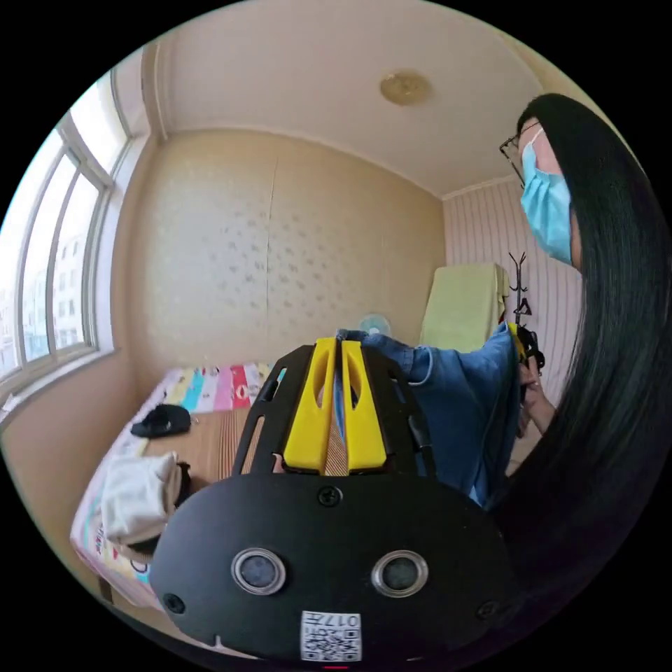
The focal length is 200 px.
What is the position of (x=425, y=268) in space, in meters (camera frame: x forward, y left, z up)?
(2.616, -1.303, 1.083)

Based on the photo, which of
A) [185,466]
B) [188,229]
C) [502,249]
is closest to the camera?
[185,466]

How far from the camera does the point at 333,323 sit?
213.0cm

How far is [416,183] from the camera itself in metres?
2.276

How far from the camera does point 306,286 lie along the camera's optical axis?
1.918m

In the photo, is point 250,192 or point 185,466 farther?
point 250,192

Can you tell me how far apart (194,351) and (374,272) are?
2.078 meters

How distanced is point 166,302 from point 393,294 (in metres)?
2.489

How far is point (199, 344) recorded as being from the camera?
153.3 centimetres

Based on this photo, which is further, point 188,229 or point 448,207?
point 448,207

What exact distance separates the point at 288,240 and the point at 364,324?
112.9cm

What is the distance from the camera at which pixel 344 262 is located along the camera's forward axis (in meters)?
2.041

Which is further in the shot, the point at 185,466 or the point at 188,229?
the point at 188,229

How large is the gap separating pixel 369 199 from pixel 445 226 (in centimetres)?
159.5

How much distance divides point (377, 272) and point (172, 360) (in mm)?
2371

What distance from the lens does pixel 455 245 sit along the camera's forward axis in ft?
8.649

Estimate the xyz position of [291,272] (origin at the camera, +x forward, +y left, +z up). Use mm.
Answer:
(1816, 441, 674)

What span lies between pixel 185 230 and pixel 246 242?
59.3 centimetres

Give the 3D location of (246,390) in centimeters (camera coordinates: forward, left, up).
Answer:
(128.1, 63.4, -33.5)

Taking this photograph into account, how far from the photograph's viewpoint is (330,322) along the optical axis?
2.112m

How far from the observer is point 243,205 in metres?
1.462

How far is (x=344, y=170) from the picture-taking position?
5.874ft

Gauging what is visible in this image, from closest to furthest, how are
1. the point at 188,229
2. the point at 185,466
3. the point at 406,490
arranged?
the point at 406,490, the point at 185,466, the point at 188,229
